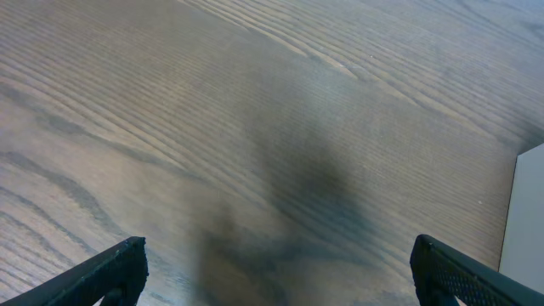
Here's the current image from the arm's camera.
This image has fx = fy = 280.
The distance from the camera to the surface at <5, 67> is 0.252 m.
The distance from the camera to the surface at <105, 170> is 0.221 m.
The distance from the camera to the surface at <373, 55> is 0.328 m.
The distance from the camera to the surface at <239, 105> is 0.268 m.
